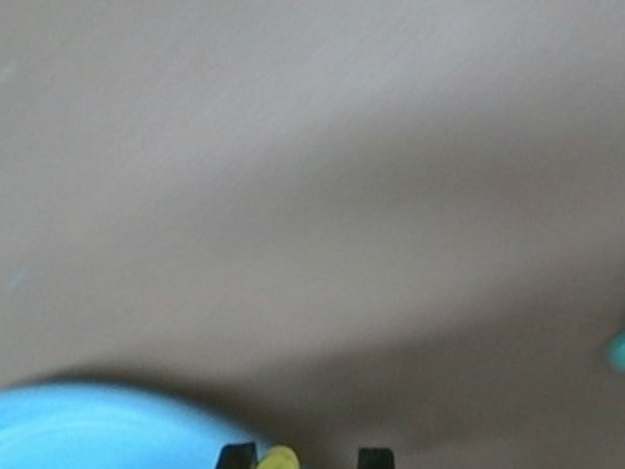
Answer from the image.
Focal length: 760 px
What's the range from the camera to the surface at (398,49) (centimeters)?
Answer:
22.3 centimeters
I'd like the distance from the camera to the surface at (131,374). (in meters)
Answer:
0.253 meters
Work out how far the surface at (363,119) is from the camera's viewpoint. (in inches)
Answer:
9.0 inches
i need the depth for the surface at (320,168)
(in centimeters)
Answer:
23.2 centimeters
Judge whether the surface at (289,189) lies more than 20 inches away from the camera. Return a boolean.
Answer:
false
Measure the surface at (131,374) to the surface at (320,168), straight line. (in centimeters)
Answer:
9.3 centimeters
